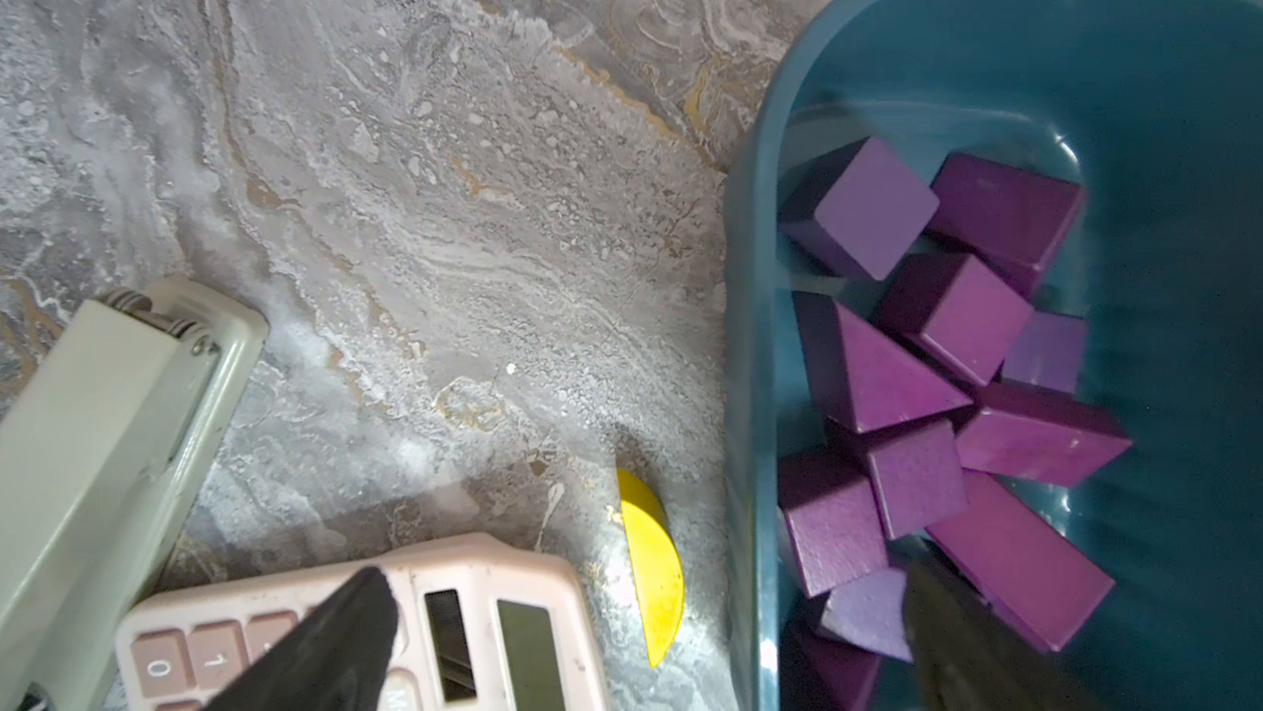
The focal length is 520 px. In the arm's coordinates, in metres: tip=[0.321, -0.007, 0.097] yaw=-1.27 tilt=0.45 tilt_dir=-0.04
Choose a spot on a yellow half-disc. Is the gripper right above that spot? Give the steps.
Yellow half-disc: pixel (653, 549)
Where the gripper would land: (611, 438)
Error right in the picture ≈ 0.010 m
Error up in the picture ≈ -0.024 m
Picture right, in the arm's axes = (cos(yaw), sin(yaw)) = (cos(-1.27), sin(-1.27)) = (0.296, -0.955)
Picture up, in the arm's axes = (-sin(yaw), cos(yaw)) = (0.955, 0.296)
Move = error right × picture right + error up × picture up = 0.010 × (0.296, -0.955) + (-0.024) × (0.955, 0.296) = (-0.020, -0.017) m
New position = tip + move = (0.321, -0.007) + (-0.020, -0.017) = (0.301, -0.024) m
Distance to move = √((-0.020)² + (-0.017)²) = 0.026 m
Lined up (within 0.02 m)? 0.026 ≥ 0.02, so no
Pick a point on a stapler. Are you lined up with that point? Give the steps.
Stapler: pixel (55, 530)
Where the gripper would land: (611, 438)
Error right in the picture ≈ -0.132 m
Error up in the picture ≈ 0.000 m
Picture right, in the arm's axes = (cos(yaw), sin(yaw)) = (cos(-1.27), sin(-1.27)) = (0.296, -0.955)
Picture up, in the arm's axes = (-sin(yaw), cos(yaw)) = (0.955, 0.296)
Move = error right × picture right + error up × picture up = -0.132 × (0.296, -0.955) + 0.000 × (0.955, 0.296) = (-0.039, 0.126) m
New position = tip + move = (0.321, -0.007) + (-0.039, 0.126) = (0.282, 0.119) m
Distance to move = √((-0.039)² + 0.126²) = 0.132 m
Lined up (within 0.02 m)? 0.132 ≥ 0.02, so no
